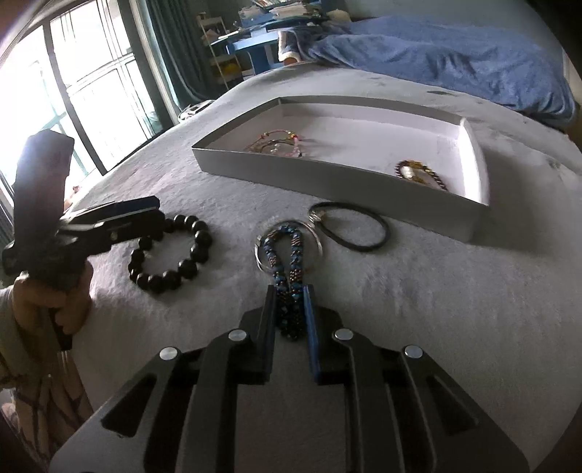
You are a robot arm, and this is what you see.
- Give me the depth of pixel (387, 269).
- about 12.5 cm
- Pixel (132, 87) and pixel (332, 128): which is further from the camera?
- pixel (132, 87)
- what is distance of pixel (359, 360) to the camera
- about 6.1 cm
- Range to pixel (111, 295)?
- about 15.0 cm
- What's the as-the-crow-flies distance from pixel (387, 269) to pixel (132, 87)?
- about 231.7 cm
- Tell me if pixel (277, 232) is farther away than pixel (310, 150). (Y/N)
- N
